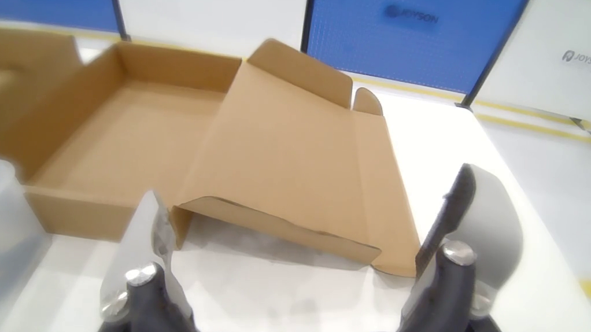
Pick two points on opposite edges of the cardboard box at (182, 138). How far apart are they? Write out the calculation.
Actual size ≈ 48.5 cm
Edges: (22, 119), (396, 164)
Size in pixels = √((396 - 22)² + (164 - 119)²) = 377 px
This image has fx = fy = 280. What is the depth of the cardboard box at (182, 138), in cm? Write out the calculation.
Depth = focal length × actual size / size in pixels = 280 × 48.5 / 377 = 36.0 cm
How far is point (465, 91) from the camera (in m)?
2.433
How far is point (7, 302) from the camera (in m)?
0.225
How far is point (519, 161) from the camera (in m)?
2.035
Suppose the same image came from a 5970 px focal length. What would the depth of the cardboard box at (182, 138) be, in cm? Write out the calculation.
Depth = focal length × actual size / size in pixels = 5970 × 48.5 / 377 = 768.0 cm
